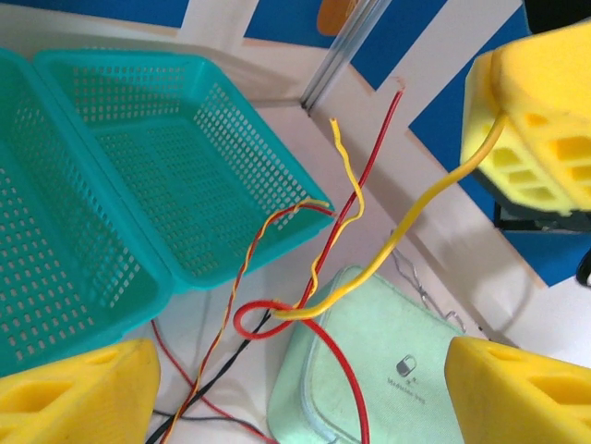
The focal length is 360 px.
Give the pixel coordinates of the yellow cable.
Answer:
(396, 235)

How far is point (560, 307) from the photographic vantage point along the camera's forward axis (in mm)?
672

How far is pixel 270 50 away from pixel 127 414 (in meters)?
0.74

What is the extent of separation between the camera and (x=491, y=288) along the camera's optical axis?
74.7 cm

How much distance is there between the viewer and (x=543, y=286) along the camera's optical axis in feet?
2.24

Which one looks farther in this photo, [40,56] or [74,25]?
[74,25]

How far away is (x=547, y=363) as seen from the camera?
7.4 cm

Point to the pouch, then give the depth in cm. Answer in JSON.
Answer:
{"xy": [397, 343], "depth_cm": 45.8}

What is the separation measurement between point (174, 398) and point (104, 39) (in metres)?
0.47

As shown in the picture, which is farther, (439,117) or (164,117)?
(439,117)

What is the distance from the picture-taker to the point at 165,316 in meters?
0.42

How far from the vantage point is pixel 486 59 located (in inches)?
3.88

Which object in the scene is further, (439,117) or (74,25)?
(439,117)

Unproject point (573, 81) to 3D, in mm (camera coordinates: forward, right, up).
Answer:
(90, 69, 35)

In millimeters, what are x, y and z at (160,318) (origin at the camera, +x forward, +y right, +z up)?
(414, -156, -111)

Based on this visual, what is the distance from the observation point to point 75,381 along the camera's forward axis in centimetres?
7.1

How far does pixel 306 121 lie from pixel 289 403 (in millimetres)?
627

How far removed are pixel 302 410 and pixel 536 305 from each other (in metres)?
0.58

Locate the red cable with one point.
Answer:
(237, 319)

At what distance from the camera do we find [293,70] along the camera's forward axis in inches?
31.84
